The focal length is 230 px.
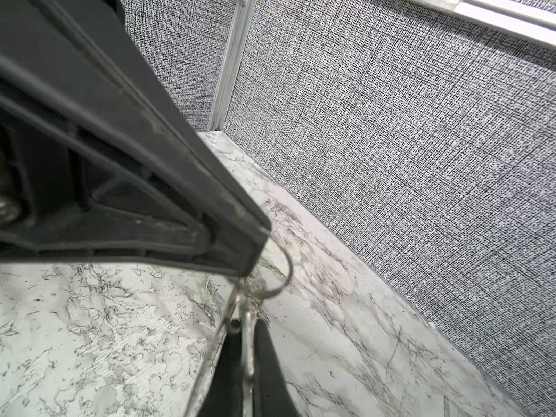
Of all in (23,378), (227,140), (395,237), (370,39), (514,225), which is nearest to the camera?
(23,378)

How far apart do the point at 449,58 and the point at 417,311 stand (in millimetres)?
492

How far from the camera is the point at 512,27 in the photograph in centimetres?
38.4

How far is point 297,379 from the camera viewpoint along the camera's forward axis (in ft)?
1.142

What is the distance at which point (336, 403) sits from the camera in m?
0.351

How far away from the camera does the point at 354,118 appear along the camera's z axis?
0.582m

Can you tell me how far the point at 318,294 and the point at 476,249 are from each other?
32.5 cm

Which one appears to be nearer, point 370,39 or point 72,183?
point 72,183

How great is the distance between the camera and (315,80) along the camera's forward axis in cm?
60.8

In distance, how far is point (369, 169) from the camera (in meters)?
0.593

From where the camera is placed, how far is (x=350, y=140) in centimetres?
60.0

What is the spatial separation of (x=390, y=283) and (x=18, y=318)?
693 millimetres

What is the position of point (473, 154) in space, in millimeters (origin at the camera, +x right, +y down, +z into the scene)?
(360, -95, 481)

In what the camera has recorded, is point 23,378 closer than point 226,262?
No

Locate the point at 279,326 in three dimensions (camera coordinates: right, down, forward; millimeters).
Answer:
(-1, 180, 392)

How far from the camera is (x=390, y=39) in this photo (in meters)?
0.499

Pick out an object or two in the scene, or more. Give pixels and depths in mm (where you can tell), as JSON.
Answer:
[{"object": "keyring", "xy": [285, 268]}, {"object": "pale silvery key", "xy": [248, 339], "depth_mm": 81}]

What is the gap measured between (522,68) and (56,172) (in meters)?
0.606
